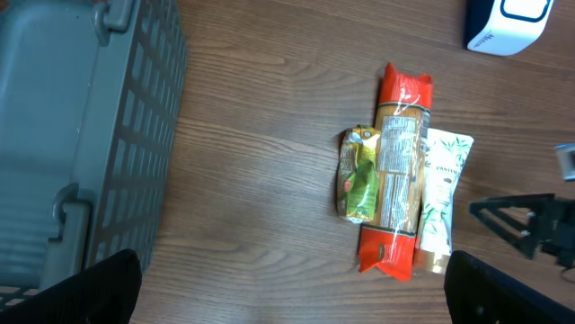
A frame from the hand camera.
Q: How far is the packet located at (358, 183) from where the fingertips are?
A: Estimated at 30.6cm.
Q: By how much, and which way, is the grey plastic basket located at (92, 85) off to the side of the gripper?
A: I'd say 12.2cm left.
Q: How far forward must the end effector still travel before its fingertips draw level with the grey plastic basket?
A: The grey plastic basket is 11.2cm ahead.
